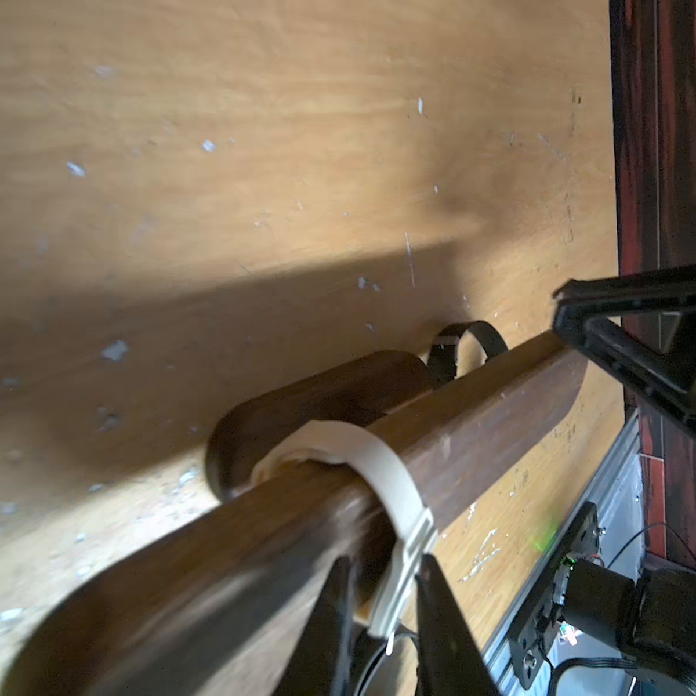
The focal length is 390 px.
Input: If a level laser beam moves upward across the image from its bottom, which of the black strap at pixel (443, 351) or the pale rubber strap at pixel (381, 465) does it cross first?
1) the black strap 2) the pale rubber strap
Output: 2
Input: Which of the black strap at pixel (443, 351) or the pale rubber strap at pixel (381, 465) could a straight wire from the camera reach using the shorter length?
1) the pale rubber strap 2) the black strap
Output: 1
